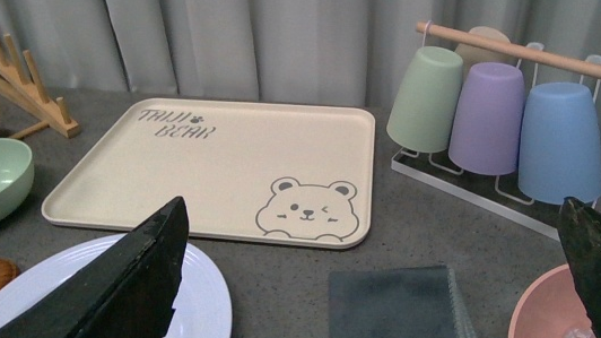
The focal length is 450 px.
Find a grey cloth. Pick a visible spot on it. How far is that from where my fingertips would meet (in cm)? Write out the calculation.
Where the fingertips would meet: at (362, 208), depth ≈ 10.0 cm
Grey cloth: at (400, 322), depth ≈ 38.1 cm
Ahead = object depth - fingertip depth = 38.1 - 10.0 = 28.1 cm
Right of the fingertips ≈ 5.4 cm
Down from the fingertips ≈ 16.1 cm
Distance = √(ahead² + right² + down²) = √(28.1² + 5.4² + 16.1²) = 32.8 cm
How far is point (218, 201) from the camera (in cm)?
53.0
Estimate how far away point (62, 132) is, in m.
0.65
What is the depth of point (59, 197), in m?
0.54
